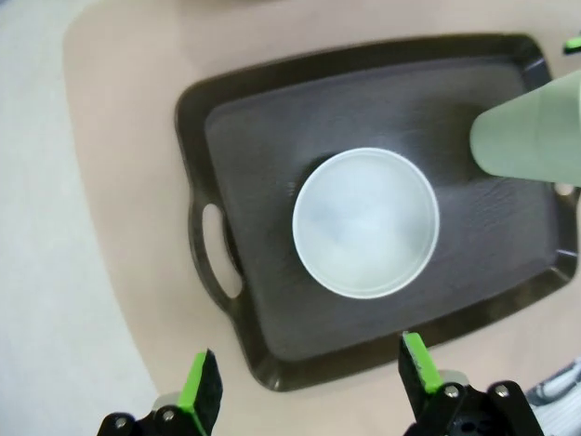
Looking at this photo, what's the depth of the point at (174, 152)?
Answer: approximately 0.275 metres
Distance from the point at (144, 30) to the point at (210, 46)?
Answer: approximately 0.067 metres
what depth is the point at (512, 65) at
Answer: approximately 0.320 metres
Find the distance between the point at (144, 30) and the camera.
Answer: approximately 0.256 metres
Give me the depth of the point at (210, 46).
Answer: approximately 0.268 metres
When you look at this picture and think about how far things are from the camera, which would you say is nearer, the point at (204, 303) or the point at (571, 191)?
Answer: the point at (204, 303)
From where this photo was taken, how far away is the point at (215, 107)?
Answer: approximately 0.276 metres
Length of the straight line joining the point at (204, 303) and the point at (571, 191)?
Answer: approximately 0.484 metres
